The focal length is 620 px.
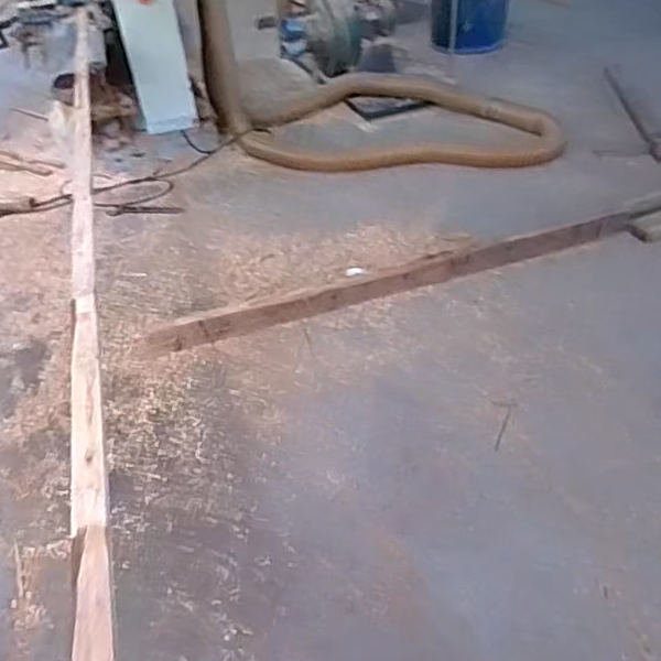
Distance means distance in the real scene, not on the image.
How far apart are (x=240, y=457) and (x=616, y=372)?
1.234 meters

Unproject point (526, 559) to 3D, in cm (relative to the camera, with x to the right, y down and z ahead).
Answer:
(50.3, 58.8, 160.1)

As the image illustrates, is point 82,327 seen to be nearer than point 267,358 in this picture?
Yes

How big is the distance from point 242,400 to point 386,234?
3.936ft

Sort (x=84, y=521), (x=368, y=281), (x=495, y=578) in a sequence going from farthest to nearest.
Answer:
(x=368, y=281) → (x=495, y=578) → (x=84, y=521)

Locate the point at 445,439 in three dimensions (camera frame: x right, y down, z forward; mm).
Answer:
(351, 331, 1900)

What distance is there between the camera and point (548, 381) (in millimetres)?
2043

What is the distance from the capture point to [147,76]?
264.1 centimetres

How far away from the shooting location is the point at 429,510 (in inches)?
69.10

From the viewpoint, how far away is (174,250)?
2.882m

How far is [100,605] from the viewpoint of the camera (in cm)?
64.3

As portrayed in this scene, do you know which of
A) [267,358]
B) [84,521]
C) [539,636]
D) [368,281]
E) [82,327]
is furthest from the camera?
[368,281]

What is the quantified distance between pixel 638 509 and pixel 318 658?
923 mm

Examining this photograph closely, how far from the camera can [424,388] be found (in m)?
2.097

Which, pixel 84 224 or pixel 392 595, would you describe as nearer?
pixel 84 224

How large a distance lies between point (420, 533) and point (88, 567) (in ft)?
3.975

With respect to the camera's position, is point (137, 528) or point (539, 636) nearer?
point (539, 636)

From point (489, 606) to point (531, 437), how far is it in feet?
1.689

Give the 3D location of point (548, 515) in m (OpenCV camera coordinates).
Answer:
(0.577, 0.489, 1.652)

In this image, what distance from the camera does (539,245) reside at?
2.609 meters

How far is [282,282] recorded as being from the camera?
8.356 ft

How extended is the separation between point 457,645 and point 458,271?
1.508 m

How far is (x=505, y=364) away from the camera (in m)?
2.150
